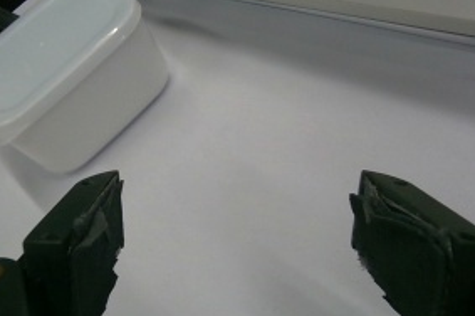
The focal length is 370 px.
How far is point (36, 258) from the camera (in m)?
0.067
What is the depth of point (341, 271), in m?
0.159
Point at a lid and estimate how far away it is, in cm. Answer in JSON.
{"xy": [61, 39], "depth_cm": 22.9}
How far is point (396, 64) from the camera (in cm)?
20.4
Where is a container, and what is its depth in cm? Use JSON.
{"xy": [67, 74], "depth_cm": 20.6}
